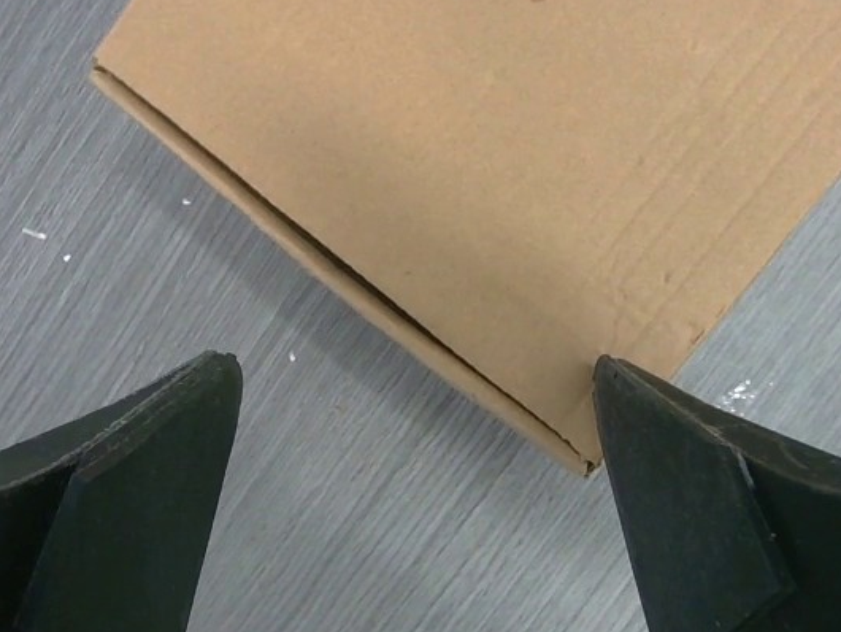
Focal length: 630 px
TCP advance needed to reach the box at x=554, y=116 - 0.052m
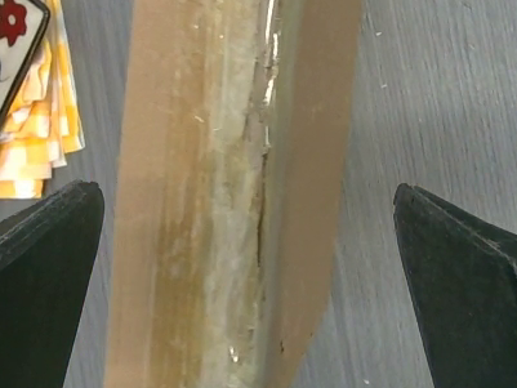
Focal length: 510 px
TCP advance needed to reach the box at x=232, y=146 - 0.028m
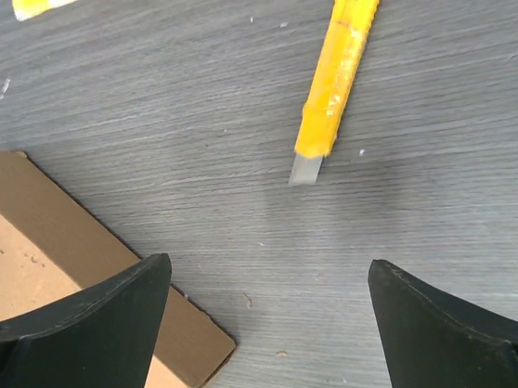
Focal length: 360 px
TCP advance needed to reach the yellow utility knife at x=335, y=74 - 0.108m
